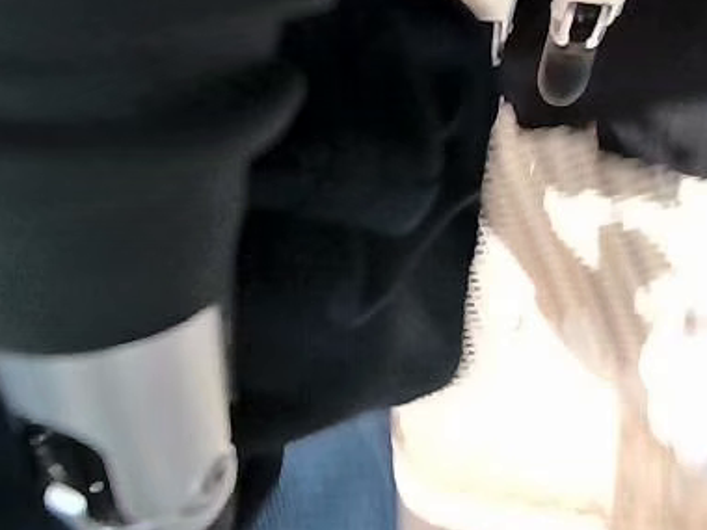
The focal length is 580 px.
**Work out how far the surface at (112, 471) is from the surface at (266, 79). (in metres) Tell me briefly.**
The Euclidean distance from the surface at (112, 471) to the surface at (266, 79) measures 0.053 metres.

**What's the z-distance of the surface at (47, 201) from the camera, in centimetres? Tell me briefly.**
The distance between the lens and the surface at (47, 201) is 5.8 centimetres.

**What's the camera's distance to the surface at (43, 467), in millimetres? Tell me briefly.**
Measured from the camera, the surface at (43, 467) is 78 millimetres away.

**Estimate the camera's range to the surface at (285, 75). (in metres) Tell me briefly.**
The range from the camera to the surface at (285, 75) is 0.064 metres.

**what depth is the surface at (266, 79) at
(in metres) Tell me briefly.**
The surface at (266, 79) sits 0.062 metres from the camera.

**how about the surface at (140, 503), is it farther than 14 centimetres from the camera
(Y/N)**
N.

